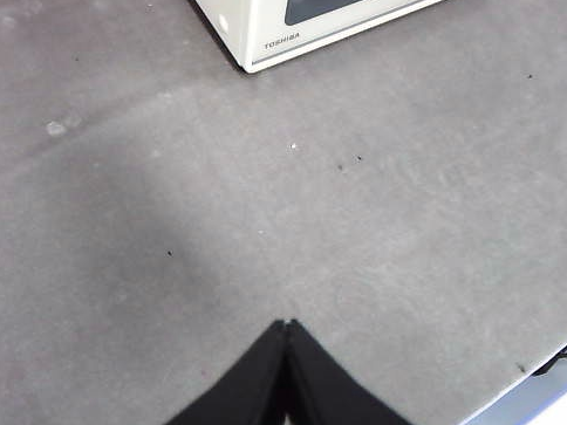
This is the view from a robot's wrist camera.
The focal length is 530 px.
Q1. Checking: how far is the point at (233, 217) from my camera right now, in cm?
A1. The z-distance from the camera to the point at (233, 217) is 49.9 cm.

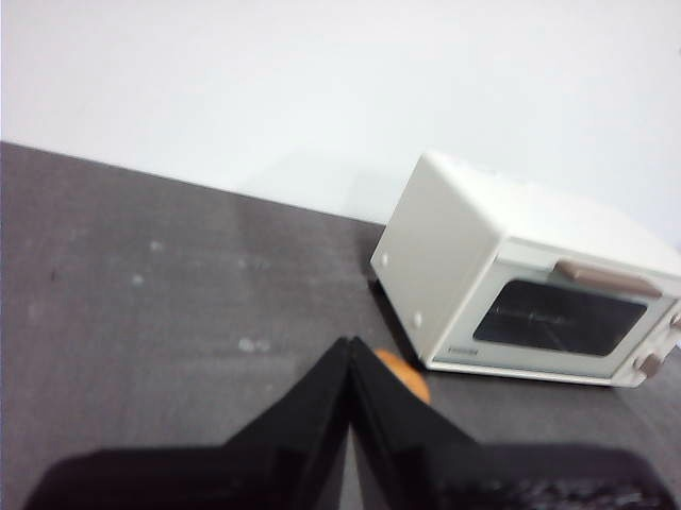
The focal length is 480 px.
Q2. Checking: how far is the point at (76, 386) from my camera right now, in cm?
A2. The z-distance from the camera to the point at (76, 386) is 37.8 cm.

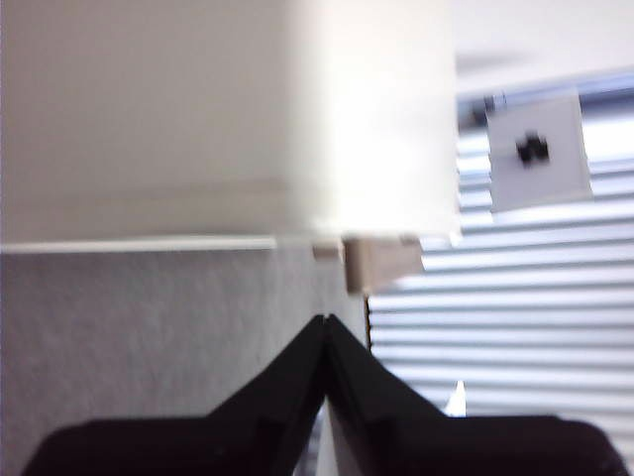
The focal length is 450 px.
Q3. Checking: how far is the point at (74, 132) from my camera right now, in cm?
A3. The z-distance from the camera to the point at (74, 132) is 13.4 cm.

